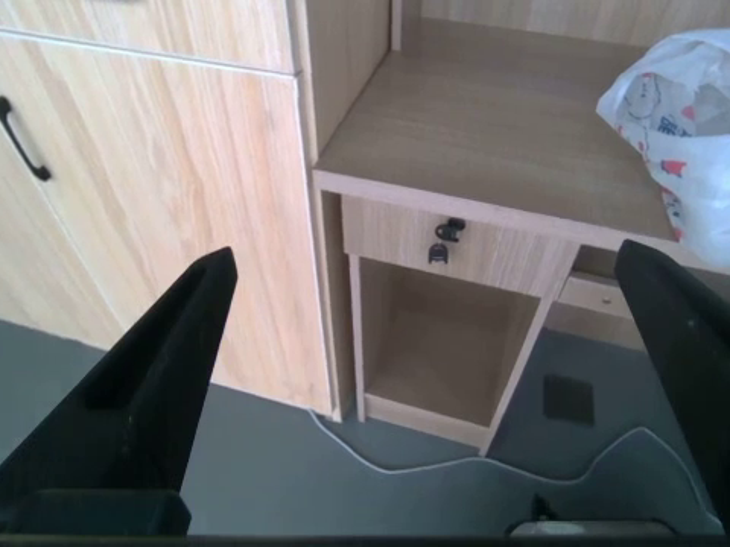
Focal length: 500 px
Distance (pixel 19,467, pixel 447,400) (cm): 97.8
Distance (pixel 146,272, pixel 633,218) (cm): 71.8
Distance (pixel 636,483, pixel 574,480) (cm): 12.7
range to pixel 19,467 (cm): 7.2
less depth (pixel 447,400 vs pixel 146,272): pixel 146,272
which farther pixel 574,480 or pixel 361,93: pixel 574,480
